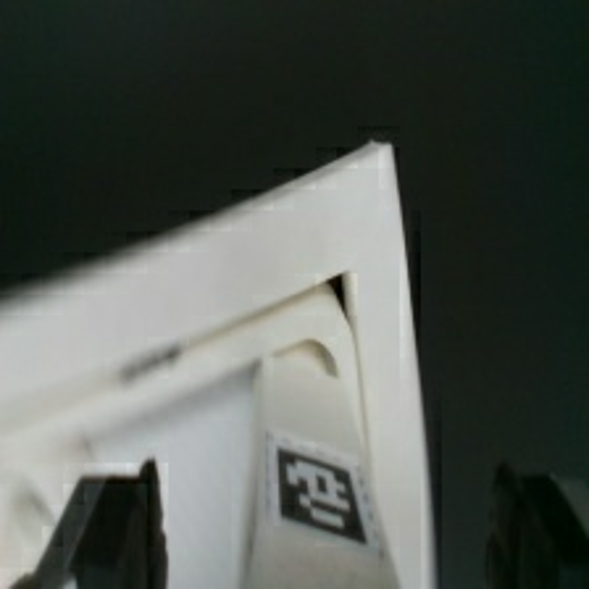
**Question:** Tell me the distance from the camera to the tagged leg located at column 316, row 487. A rough figure will do.
**Answer:** 4 inches

**Question:** Find the distance between pixel column 82, row 124 and the camera. A rough figure will do.
**Answer:** 6 inches

**Question:** Could you tell me how far apart pixel column 471, row 82 and the tagged leg located at column 316, row 487 really are? A rough figure will do.
**Answer:** 5 inches

**Question:** Compared with pixel column 542, row 358, is pixel column 274, row 306 farther from the camera? (yes/no)
**Answer:** No

**Question:** How far back from the lens is pixel column 471, row 82? A rough figure will do.
**Answer:** 7 inches

**Question:** I'm wondering how far pixel column 274, row 306 is from pixel column 542, row 358. A rough figure will do.
**Answer:** 5 inches

**Question:** Estimate the camera's range to pixel column 35, row 211. A rough figure will do.
**Answer:** 6 inches

